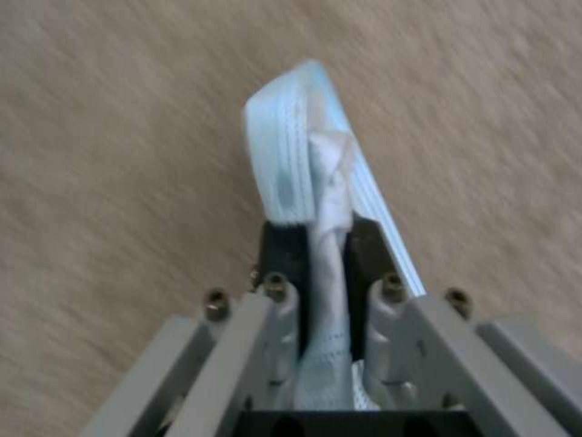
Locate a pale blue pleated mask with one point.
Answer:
[291, 158]

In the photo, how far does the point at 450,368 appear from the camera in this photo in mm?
65

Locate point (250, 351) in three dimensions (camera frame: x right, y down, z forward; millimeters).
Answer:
(-10, 22, 66)

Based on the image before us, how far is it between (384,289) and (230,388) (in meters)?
0.05

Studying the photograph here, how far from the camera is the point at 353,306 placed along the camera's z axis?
10.1 centimetres

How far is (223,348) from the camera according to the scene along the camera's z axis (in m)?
0.07

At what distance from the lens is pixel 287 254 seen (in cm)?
10.4

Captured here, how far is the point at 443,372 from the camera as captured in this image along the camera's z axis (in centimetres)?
6.7

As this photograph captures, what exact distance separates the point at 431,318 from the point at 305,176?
0.174 ft

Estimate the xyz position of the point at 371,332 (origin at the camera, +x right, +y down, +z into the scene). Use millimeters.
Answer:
(24, 27, 91)

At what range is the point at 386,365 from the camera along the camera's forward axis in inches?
3.55

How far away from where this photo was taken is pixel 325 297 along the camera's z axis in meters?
0.10

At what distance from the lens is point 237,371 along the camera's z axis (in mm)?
61
